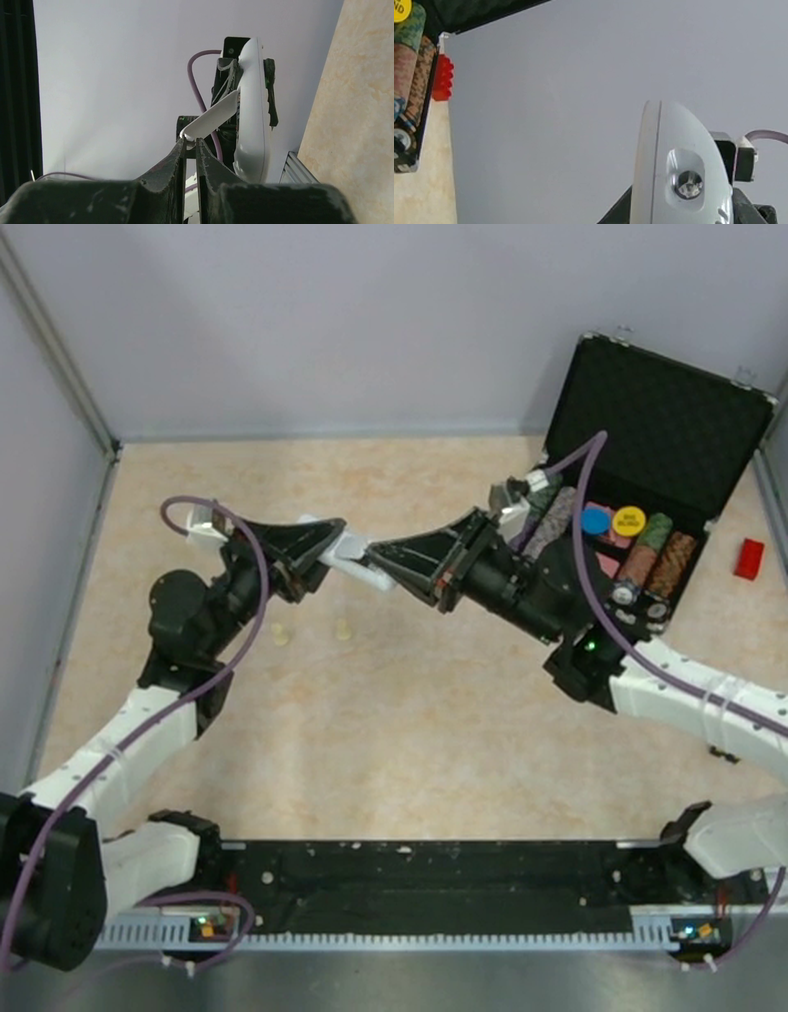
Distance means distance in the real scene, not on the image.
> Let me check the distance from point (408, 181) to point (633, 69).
396 mm
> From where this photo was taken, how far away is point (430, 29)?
680 mm
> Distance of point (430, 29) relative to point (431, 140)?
163 mm
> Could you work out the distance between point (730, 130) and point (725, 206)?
765 mm
